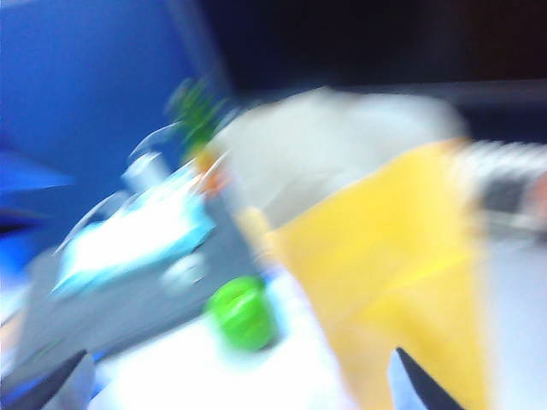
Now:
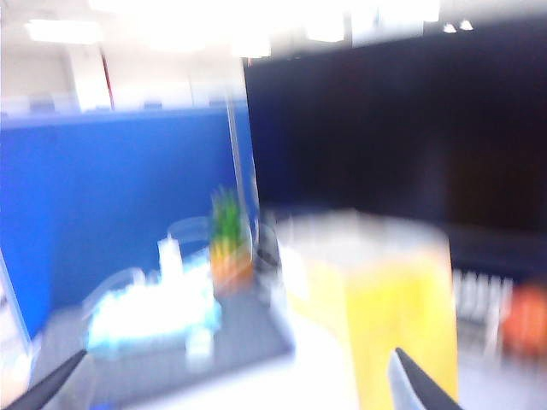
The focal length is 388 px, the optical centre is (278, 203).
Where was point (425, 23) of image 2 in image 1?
out of view
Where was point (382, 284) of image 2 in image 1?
[356, 218]
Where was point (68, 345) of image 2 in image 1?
[52, 289]
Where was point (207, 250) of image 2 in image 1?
[197, 155]
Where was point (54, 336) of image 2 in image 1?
[37, 281]
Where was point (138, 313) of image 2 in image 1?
[117, 245]
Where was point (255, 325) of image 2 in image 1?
[249, 239]
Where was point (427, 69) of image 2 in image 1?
out of view
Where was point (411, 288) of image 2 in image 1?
[412, 212]
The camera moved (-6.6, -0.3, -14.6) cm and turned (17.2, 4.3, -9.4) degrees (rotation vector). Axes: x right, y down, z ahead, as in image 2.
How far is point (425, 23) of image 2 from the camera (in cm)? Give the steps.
Match in image 1: out of view, so can't triangulate
Estimated depth ≈ 55.5 cm
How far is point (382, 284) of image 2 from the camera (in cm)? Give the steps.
Match in image 1: (356, 218)
Lens distortion: small
Corrected for the turn = (356, 218) rotated by (-17.2, -4.3, 9.4) degrees = (316, 349)
Shift in x = 316 − 382 = -66 px
Pixels from centre = 316 − 278 = 38 px
Depth = (focal length × move right − pixels from centre × move ahead) / shift = (388 × (-6.6) − 38 × (-14.6)) / (-66) = (-2560.8 − (-554.8)) / (-66) = -2006 / (-66) = 30.4 cm
